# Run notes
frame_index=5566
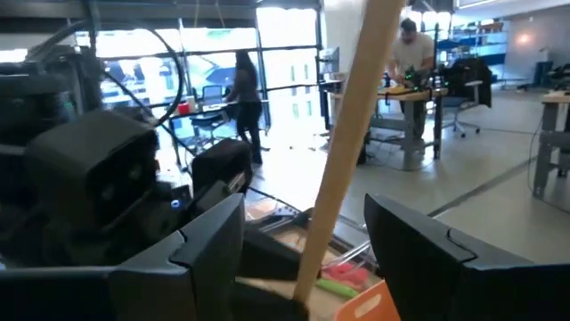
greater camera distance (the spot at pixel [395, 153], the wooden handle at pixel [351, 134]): the spot at pixel [395, 153]
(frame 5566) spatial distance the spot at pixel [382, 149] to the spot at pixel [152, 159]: 3.91 m
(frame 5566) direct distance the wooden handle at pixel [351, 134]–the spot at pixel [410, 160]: 3.60 m
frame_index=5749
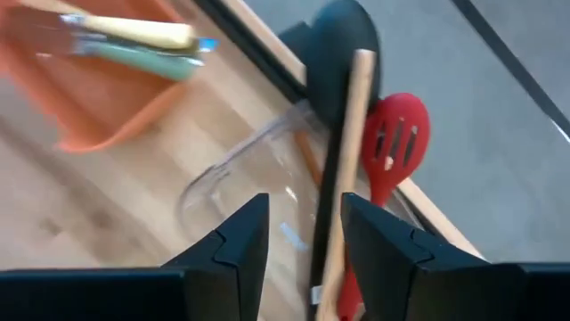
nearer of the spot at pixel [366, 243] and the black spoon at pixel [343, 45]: the spot at pixel [366, 243]
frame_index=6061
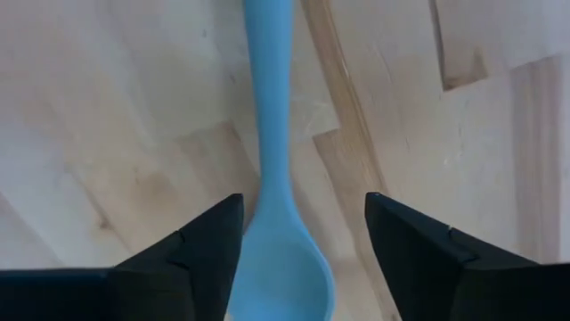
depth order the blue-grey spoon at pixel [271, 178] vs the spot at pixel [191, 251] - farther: the blue-grey spoon at pixel [271, 178]
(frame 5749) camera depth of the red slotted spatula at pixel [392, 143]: 0.24 m
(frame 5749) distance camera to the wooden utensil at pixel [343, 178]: 0.25 m
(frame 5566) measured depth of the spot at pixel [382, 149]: 3.82 m
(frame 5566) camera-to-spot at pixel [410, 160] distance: 3.38 m
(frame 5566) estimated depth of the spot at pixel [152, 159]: 0.16 m
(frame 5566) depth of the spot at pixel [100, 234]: 0.14 m
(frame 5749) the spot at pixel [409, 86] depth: 1.30 m
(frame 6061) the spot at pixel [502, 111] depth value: 0.12 m
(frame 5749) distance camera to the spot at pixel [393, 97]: 0.24 m
